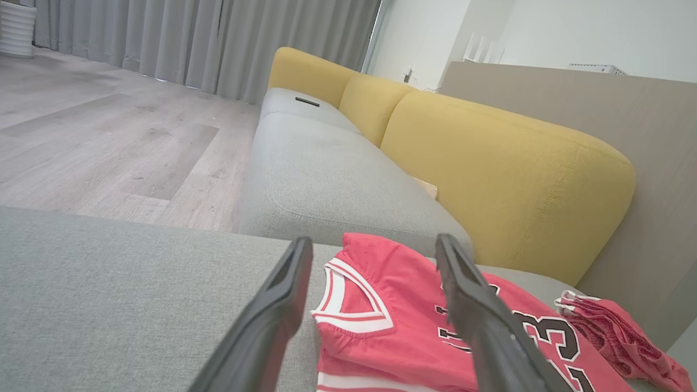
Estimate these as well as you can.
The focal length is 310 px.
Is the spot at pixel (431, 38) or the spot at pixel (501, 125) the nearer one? Out of the spot at pixel (431, 38) and the spot at pixel (501, 125), closest to the camera is the spot at pixel (501, 125).
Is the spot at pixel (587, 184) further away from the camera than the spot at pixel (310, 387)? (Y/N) Y.
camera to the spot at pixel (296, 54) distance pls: The image puts the spot at pixel (296, 54) at a depth of 107.9 inches.
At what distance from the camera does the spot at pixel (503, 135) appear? Measured from the camera, the spot at pixel (503, 135) is 34.6 inches away.
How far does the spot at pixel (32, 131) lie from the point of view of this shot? The spot at pixel (32, 131) has a depth from the camera of 53.6 inches.
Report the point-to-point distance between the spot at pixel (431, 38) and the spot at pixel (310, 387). The Euclidean distance from the spot at pixel (431, 38) to the spot at pixel (310, 387) measures 90.9 inches.
